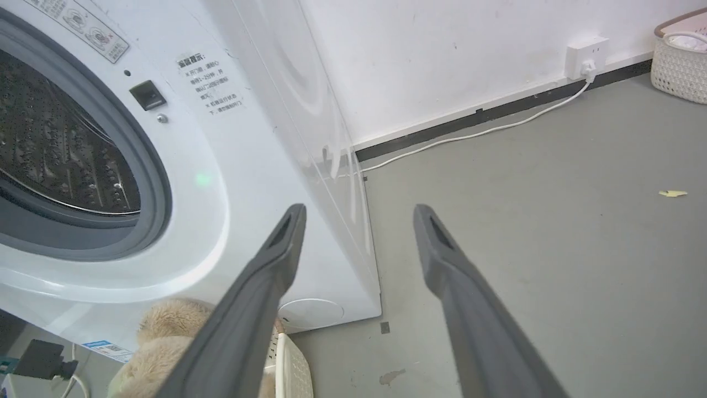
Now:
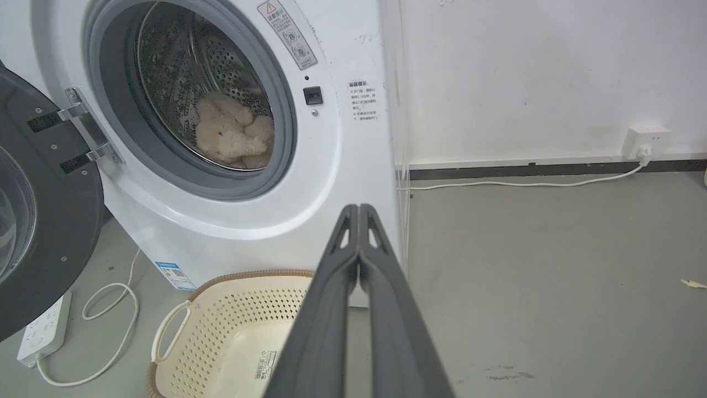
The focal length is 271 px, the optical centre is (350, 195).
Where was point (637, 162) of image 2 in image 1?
[583, 80]
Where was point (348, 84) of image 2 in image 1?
[177, 64]
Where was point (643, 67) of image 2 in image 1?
out of view
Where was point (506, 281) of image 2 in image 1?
[483, 245]
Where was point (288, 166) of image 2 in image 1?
[168, 196]
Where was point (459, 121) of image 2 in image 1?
[391, 85]
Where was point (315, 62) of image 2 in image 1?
[126, 46]
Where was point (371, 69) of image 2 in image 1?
[199, 33]
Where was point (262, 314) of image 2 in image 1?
hidden
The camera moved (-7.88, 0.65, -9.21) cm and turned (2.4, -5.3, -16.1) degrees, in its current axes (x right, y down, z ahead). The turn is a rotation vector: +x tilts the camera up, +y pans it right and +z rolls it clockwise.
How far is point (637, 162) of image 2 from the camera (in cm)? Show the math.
Same point in image 1: (583, 80)
Lens distortion: too large to triangulate
Depth ≈ 77.4 cm
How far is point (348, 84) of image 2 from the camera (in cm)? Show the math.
Same point in image 1: (177, 64)
Lens distortion: small
With the camera's turn undone = (177, 64) rotated by (-2.4, 5.3, 16.1) degrees = (251, 47)
Parallax in x = 251 − 348 = -97 px
Pixels from centre = 251 − 350 = -99 px
Depth = (focal length × move right − pixels from centre × move ahead) ÷ parallax = (271 × (-7.88) − (-99) × (-9.21)) ÷ (-97) = (-2135.48 − 911.79) ÷ (-97) = -3047.27 ÷ (-97) = 31.4 cm
